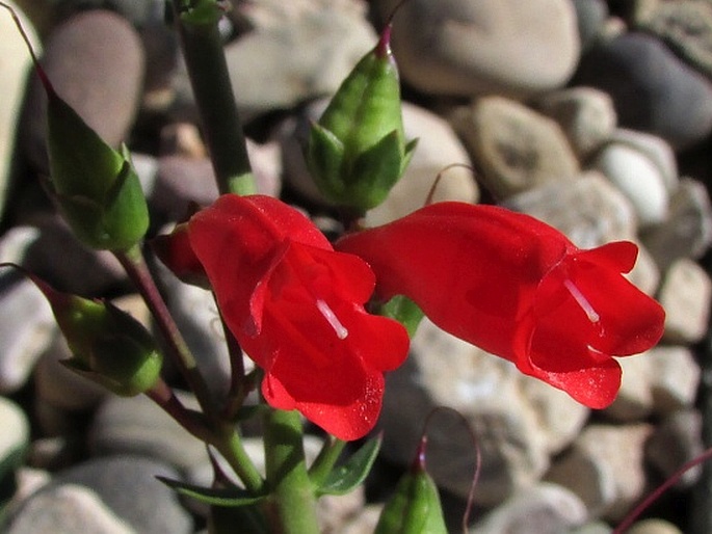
breadth of the red tubular flower at 517,293 (cm): 0.9
estimated depth of the green stem at 168,329 (cm): 11.8
distance from camera to the red tubular flower at 517,293 (cm): 10.6
the green stem at 168,329 tip-to-tip length (cm): 1.4
the red tubular flower at 517,293 length estimate (cm): 2.2
lens-to-plant stalk at 288,476 distance (cm): 12.3
